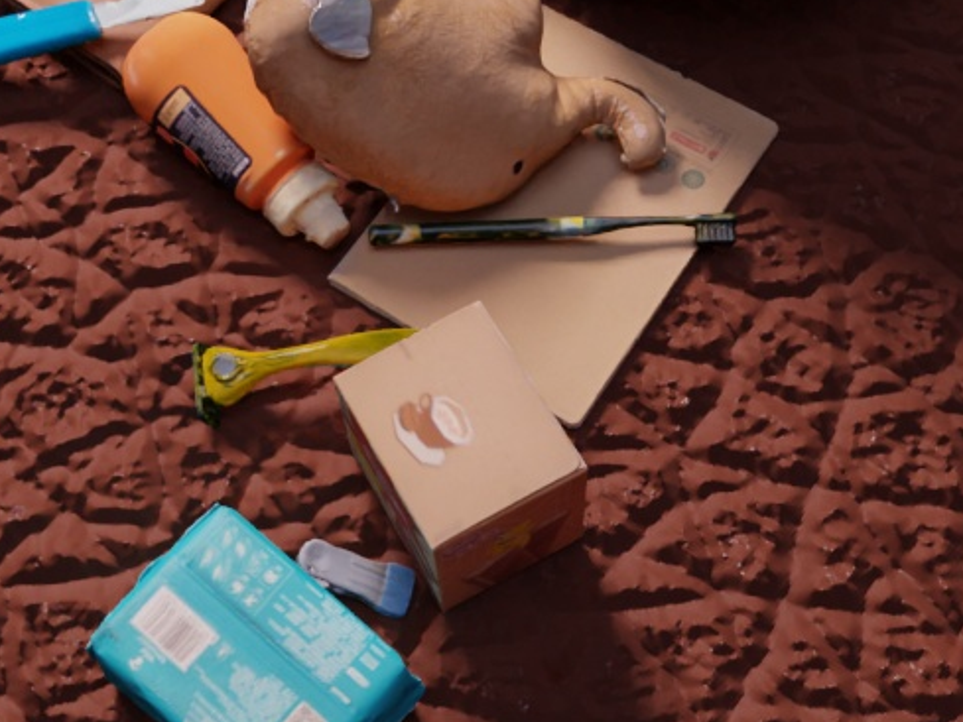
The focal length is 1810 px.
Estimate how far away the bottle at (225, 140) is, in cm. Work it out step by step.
Edges: (144, 33), (344, 235)
Real size parallel to the image plane: about 14.9 cm
Size in the image = sqrt((344 - 144)^2 + (235 - 33)^2) = 284 px
Distance from the camera = focal length * real size / size in the image = 1810 * 14.9 / 284 = 95.0 cm
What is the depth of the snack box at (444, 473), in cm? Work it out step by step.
Edges: (403, 337), (525, 566)
Real size parallel to the image plane: about 11.8 cm
Size in the image = sqrt((525 - 403)^2 + (566 - 337)^2) = 259 px
Distance from the camera = focal length * real size / size in the image = 1810 * 11.8 / 259 = 82.5 cm
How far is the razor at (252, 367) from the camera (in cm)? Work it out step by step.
Edges: (199, 414), (410, 328)
Real size parallel to the image plane: about 11.2 cm
Size in the image = sqrt((410 - 199)^2 + (414 - 328)^2) = 228 px
Distance from the camera = focal length * real size / size in the image = 1810 * 11.2 / 228 = 88.9 cm
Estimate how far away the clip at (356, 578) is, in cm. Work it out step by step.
Edges: (295, 557), (413, 593)
Real size parallel to the image plane: about 5.7 cm
Size in the image = sqrt((413 - 295)^2 + (593 - 557)^2) = 123 px
Distance from the camera = focal length * real size / size in the image = 1810 * 5.7 / 123 = 83.9 cm
